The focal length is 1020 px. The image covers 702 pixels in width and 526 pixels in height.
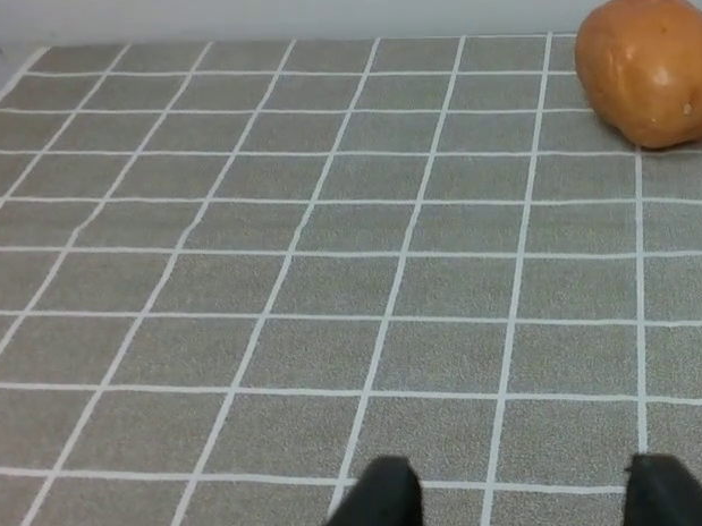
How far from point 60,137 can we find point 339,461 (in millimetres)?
281

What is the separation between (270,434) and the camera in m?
0.348

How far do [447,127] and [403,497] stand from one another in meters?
0.407

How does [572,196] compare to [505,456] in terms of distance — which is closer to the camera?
[505,456]

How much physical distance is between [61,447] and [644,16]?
11.50 inches

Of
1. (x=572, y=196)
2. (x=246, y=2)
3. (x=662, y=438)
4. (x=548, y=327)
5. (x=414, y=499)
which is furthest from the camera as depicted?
(x=246, y=2)

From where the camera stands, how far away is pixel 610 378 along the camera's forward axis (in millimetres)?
342

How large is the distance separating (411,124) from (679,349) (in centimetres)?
20.4

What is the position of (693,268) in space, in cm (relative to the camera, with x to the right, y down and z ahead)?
(13.1, 0.2, 38.2)

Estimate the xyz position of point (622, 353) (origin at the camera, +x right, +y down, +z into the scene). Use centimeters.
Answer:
(9.5, 3.2, 35.1)

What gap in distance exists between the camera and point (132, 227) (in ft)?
1.526

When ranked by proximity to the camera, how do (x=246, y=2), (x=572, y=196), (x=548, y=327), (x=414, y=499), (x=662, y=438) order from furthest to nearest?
(x=246, y=2) > (x=572, y=196) > (x=548, y=327) > (x=662, y=438) > (x=414, y=499)

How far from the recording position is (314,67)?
0.570 m

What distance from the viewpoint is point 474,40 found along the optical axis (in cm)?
56.9

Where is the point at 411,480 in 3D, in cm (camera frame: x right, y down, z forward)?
(0.6, 2.3, 10.9)

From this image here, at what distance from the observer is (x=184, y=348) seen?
1.288 ft

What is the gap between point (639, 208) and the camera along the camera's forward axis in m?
0.420

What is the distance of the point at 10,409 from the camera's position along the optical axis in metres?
0.379

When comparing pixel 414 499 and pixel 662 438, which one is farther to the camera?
pixel 662 438

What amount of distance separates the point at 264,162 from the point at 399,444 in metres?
0.201

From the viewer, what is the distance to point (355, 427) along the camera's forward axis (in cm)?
34.4

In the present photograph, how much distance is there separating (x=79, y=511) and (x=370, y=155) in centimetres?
21.9

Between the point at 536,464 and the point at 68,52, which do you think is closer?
the point at 536,464
